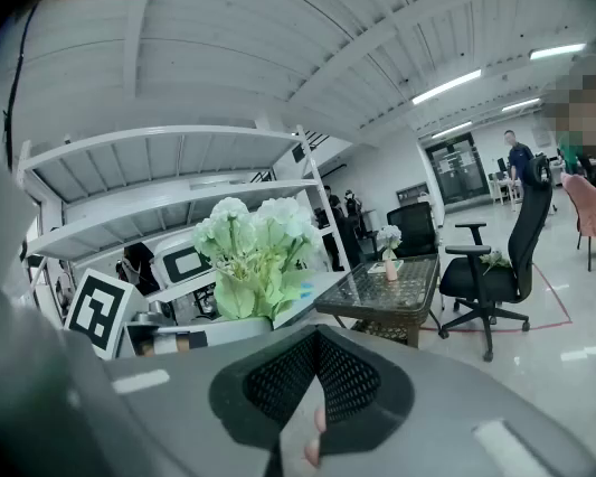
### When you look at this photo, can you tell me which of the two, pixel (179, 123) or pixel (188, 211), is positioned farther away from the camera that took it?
pixel (179, 123)

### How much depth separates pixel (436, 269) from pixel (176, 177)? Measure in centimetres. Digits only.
51.1

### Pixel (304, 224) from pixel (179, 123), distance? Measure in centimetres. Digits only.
225.3

